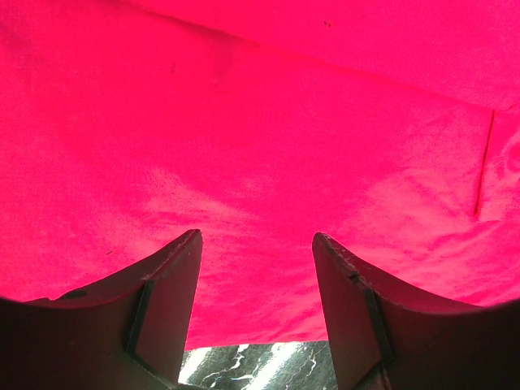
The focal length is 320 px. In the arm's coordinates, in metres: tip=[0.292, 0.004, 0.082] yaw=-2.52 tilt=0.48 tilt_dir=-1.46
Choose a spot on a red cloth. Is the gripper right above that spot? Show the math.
Red cloth: pixel (261, 123)
Going straight down, the gripper lands at: (232, 181)
Error right in the picture ≈ 0.018 m
Error up in the picture ≈ 0.037 m
Picture right, in the arm's axes = (cos(yaw), sin(yaw)) = (cos(-2.52), sin(-2.52)) = (-0.813, -0.582)
Picture up, in the arm's axes = (-sin(yaw), cos(yaw)) = (0.582, -0.813)
Move = error right × picture right + error up × picture up = 0.018 × (-0.813, -0.582) + 0.037 × (0.582, -0.813) = (0.007, -0.041) m
Target = tip + move = (0.292, 0.004) + (0.007, -0.041) = (0.299, -0.037) m
Distance to move = √(0.007² + (-0.041)²) = 0.042 m
Lined up (within 0.02 m)? 0.042 ≥ 0.02, so no
